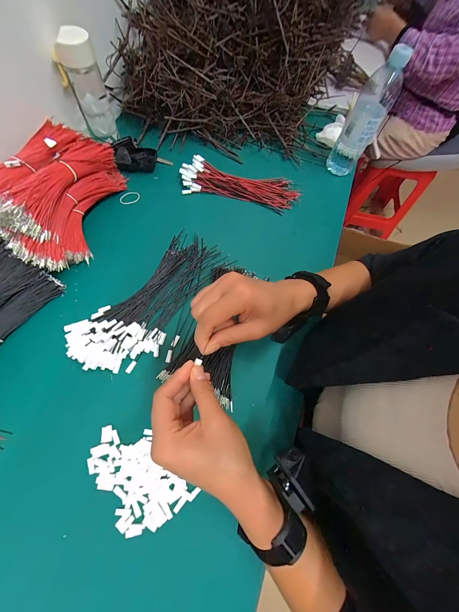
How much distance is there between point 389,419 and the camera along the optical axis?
0.238m

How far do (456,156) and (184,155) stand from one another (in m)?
1.282

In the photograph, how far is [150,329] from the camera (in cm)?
40.9

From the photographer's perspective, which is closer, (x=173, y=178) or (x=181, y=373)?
(x=181, y=373)

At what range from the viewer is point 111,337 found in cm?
38.6

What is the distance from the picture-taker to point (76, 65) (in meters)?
0.435

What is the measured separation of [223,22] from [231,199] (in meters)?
0.374

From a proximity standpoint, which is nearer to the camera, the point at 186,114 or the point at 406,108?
the point at 186,114

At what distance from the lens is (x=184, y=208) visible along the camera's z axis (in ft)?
1.823

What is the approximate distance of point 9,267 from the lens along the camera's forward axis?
0.384 metres

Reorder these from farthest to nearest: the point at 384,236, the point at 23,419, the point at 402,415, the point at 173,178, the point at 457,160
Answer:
the point at 384,236
the point at 457,160
the point at 173,178
the point at 23,419
the point at 402,415

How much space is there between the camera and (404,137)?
1.040m

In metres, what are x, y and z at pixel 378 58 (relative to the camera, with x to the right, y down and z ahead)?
(0.634, -1.052, 1.062)

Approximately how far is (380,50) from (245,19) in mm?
911

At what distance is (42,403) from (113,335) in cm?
13.6

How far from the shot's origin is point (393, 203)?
1.775 meters

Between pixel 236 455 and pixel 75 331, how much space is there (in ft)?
1.031

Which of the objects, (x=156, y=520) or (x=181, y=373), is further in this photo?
(x=156, y=520)

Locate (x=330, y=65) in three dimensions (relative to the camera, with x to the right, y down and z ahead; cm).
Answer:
(29.4, -70.0, 72.6)

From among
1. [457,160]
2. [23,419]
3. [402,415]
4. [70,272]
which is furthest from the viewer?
[457,160]

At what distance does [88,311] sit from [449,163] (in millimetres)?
1596

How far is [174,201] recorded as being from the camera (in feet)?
1.805

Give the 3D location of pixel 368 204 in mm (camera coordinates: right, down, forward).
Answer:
(994, -723, 1785)
